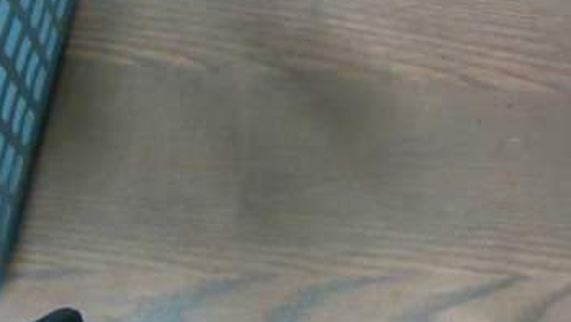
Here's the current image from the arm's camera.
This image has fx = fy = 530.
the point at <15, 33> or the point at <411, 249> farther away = the point at <411, 249>
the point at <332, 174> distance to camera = 46.8 cm
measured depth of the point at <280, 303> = 43.2 cm
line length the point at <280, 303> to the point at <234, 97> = 18.5 cm
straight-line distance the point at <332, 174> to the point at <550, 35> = 27.9 cm
